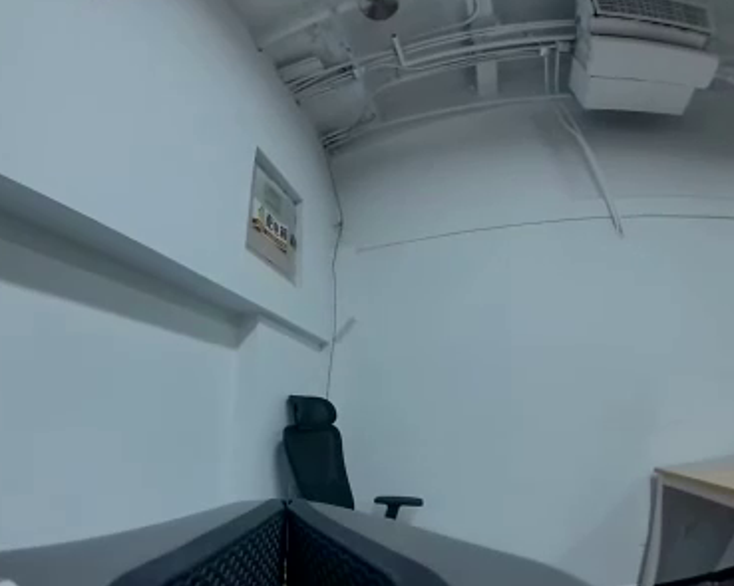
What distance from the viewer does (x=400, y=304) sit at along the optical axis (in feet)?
5.813

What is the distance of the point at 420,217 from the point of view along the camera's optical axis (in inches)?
76.43

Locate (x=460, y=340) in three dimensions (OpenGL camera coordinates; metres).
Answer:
(0.502, -0.241, -1.611)

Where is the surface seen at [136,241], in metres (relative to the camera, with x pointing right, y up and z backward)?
(-0.554, 0.155, -0.610)

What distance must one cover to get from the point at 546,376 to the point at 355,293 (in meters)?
1.142

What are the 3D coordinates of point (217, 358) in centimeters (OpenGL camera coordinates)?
(-56.3, -23.9, -102.3)

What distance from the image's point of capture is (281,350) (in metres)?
1.291

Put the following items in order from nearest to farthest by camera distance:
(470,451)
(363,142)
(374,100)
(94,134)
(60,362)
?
(60,362)
(94,134)
(470,451)
(374,100)
(363,142)

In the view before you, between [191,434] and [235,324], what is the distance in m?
0.490

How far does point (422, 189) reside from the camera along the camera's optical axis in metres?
2.003

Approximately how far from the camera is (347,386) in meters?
1.668

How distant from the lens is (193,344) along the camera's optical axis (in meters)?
0.917

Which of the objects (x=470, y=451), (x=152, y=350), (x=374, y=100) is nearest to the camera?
(x=152, y=350)

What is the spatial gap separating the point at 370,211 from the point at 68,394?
1907 millimetres

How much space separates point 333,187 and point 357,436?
167.6 centimetres

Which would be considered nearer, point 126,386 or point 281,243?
point 126,386

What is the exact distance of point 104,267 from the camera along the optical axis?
63.6 centimetres

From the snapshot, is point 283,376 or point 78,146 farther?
point 283,376

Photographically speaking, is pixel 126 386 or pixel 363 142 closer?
pixel 126 386

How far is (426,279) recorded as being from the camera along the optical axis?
70.51 inches

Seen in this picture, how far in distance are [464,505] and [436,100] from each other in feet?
8.375

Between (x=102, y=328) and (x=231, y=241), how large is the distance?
527 millimetres

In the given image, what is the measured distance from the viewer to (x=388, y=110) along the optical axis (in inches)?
85.85
